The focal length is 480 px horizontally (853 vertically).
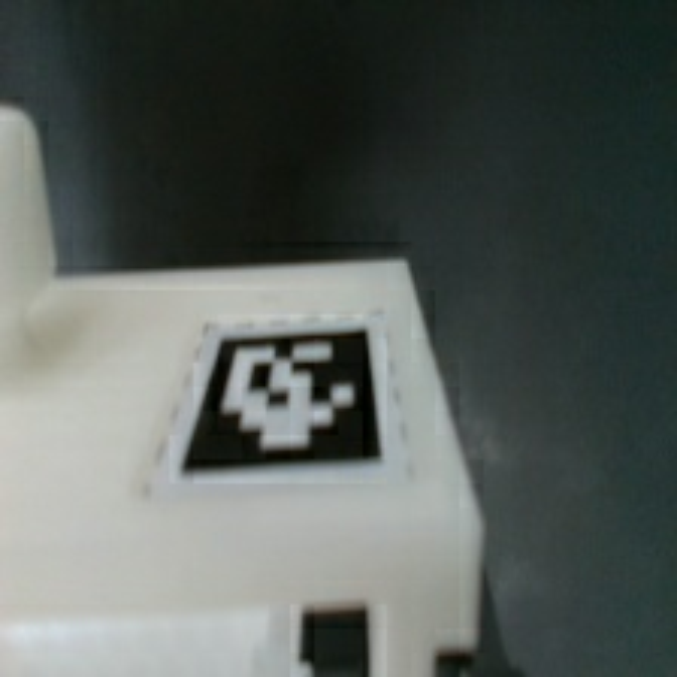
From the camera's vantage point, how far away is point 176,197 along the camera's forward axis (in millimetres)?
125

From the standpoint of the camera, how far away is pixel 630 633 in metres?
0.154

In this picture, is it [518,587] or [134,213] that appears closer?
[134,213]

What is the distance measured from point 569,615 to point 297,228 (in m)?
0.110

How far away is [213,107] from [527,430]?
0.100 m

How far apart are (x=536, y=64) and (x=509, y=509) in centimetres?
7.2

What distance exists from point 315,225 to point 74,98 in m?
0.063

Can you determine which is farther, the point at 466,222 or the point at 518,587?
the point at 518,587

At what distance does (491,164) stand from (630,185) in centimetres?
3.6

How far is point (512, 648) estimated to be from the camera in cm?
15.5

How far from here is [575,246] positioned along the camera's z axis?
0.417ft

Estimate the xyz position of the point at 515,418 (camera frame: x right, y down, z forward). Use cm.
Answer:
(5.0, 1.4, 13.8)

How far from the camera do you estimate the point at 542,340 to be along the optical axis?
5.23 inches

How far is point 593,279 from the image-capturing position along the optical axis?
0.129m

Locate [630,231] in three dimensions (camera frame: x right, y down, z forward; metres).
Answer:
(0.076, -0.015, 0.126)

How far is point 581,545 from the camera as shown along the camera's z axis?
14.7 centimetres

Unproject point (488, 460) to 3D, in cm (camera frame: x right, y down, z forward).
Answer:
(4.3, 2.1, 14.1)

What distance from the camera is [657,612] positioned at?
152 mm

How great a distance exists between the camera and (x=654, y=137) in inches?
4.77

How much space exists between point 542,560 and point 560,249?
0.184 feet
